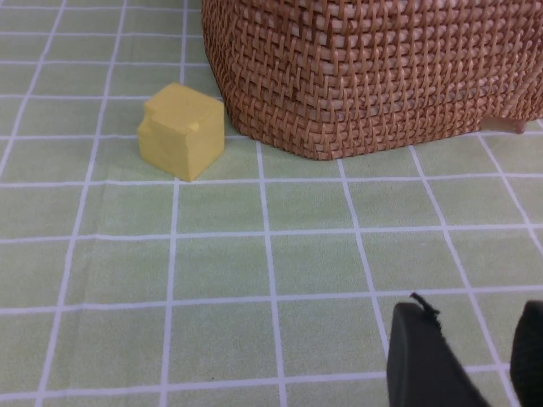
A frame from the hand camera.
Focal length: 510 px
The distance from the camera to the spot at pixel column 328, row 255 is 26 cm.
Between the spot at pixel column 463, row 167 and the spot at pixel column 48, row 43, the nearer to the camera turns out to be the spot at pixel column 463, row 167.
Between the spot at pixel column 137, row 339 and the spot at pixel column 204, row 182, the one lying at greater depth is the spot at pixel column 204, row 182.
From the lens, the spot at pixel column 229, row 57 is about 30 cm away.
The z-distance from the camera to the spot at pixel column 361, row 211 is 28 cm.
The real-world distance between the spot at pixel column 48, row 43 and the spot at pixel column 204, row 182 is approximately 18 cm.
